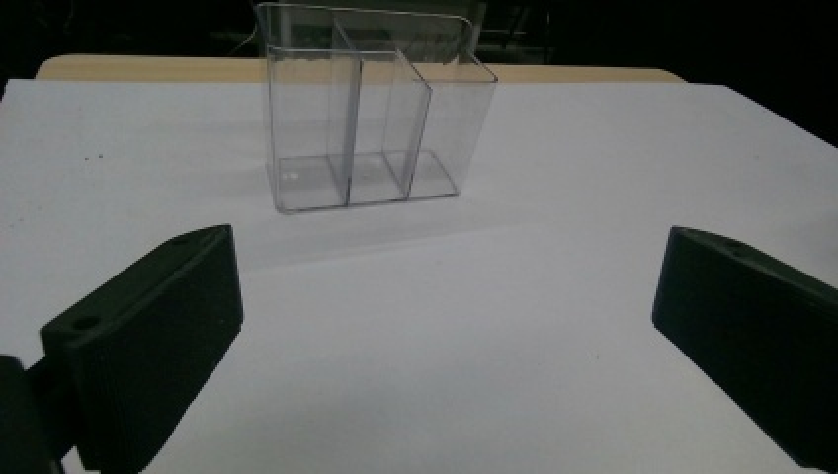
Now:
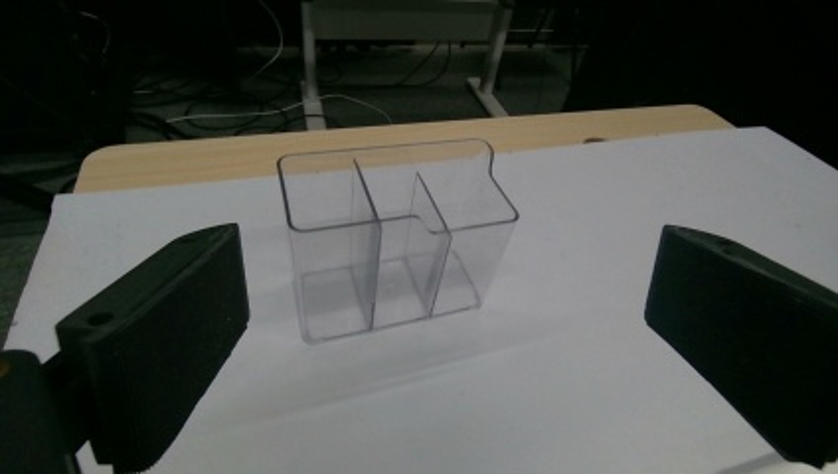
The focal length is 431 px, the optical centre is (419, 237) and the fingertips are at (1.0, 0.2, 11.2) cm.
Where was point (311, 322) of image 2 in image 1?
[285, 196]
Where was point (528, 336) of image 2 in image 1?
[504, 224]
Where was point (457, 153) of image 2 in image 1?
[436, 27]
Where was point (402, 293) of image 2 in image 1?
[378, 179]
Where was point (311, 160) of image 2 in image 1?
[286, 13]
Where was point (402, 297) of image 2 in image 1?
[378, 182]
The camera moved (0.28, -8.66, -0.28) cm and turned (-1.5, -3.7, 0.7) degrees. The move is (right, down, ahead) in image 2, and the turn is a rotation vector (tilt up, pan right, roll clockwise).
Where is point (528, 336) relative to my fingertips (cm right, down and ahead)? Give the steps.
Match in image 1: (504, 224)
Lens distortion: small
Without the rotation = (504, 224) rotated by (1.5, 3.7, -0.7) degrees = (533, 211)
Parallax in y = 211 − 336 = -125 px
Pixels from centre = 211 − 237 = -26 px
Depth = (focal length × move down − pixels from centre × move ahead) / parallax = (431 × (-8.66) − (-26) × (-0.28)) / (-125) = (-3732.46 − 7.28) / (-125) = -3739.74 / (-125) = 29.9 cm
Right of the camera = (x − centre x) × depth / focal length = (528 − 419) × 29.9 / 431 = 7.6 cm
Down from the camera = (y − centre y) × depth / focal length = (336 − 237) × 29.9 / 431 = 6.9 cm
From the fingertips = (right, down, depth) − fingertips = (7.6, 6.9, 29.9) − (1.0, 0.2, 11.2) = (6.6, 6.7, 18.7) cm
If I closed now, would that point be between the fingertips? no
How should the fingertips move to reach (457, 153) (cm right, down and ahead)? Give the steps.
Match in image 1: (436, 27)
Lens distortion: small
Without the rotation = (436, 27) rotated by (1.5, 3.7, -0.7) degrees = (462, 11)
Parallax in y = 11 − 153 = -142 px
Pixels from centre = 11 − 237 = -226 px
Depth = (focal length × move down − pixels from centre × move ahead) / parallax = (431 × (-8.66) − (-226) × (-0.28)) / (-142) = (-3732.46 − 63.28) / (-142) = -3795.74 / (-142) = 26.7 cm
Right of the camera = (x − centre x) × depth / focal length = (457 − 419) × 26.7 / 431 = 2.4 cm
Down from the camera = (y − centre y) × depth / focal length = (153 − 237) × 26.7 / 431 = -5.2 cm
From the fingertips = (right, down, depth) − fingertips = (2.4, -5.2, 26.7) − (1.0, 0.2, 11.2) = (1.4, -5.4, 15.5) cm
If I closed now, would that point be between the fingertips? no
